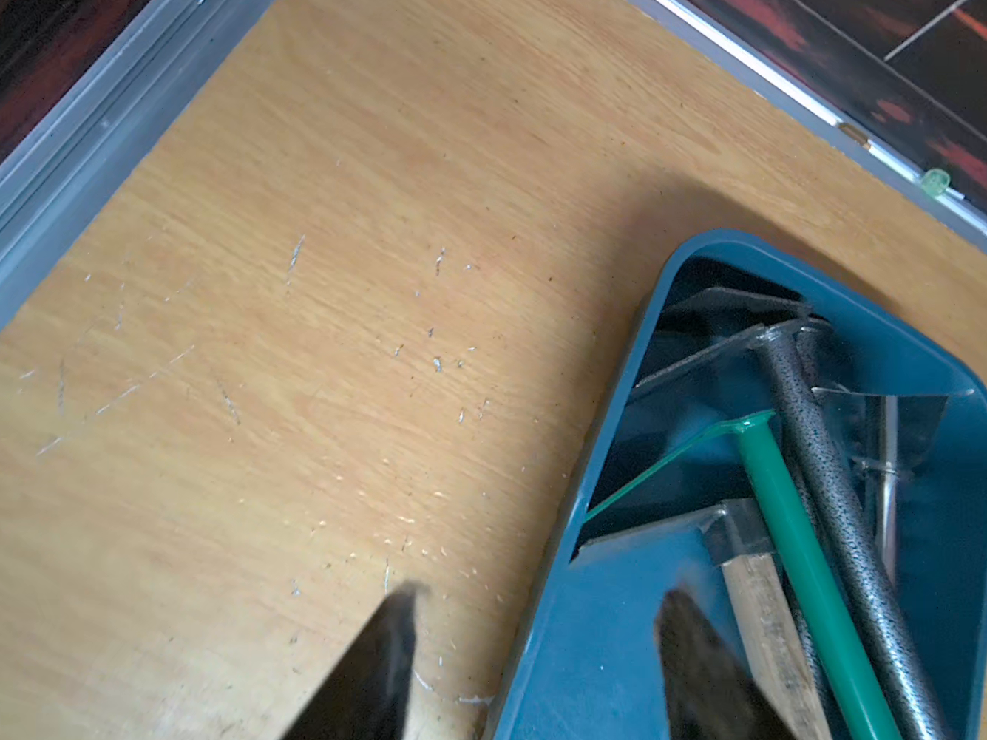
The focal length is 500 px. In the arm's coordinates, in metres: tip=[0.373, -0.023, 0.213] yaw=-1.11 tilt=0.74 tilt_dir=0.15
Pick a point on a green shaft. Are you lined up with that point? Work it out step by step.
Green shaft: at (872, 724)
Where the gripper would land if lowered straight down: (427, 506)
Error right in the image ≈ 0.210 m
Error up in the image ≈ -0.093 m
Image right, in the arm's axes = (cos(yaw), sin(yaw)) = (cos(-1.11), sin(-1.11)) = (0.445, -0.896)
Image up, in the arm's axes = (-sin(yaw), cos(yaw)) = (0.896, 0.445)
Move = error right · image right + error up · image up = 0.210 · (0.445, -0.896) + (-0.093) · (0.896, 0.445) = (0.010, -0.230) m
Target = tip + move = (0.373, -0.023) + (0.010, -0.230) = (0.383, -0.253) m
Length of the move = √(0.010² + (-0.230)²) = 0.230 m
Lined up (within 0.02 m)? 0.230 ≥ 0.02, so no
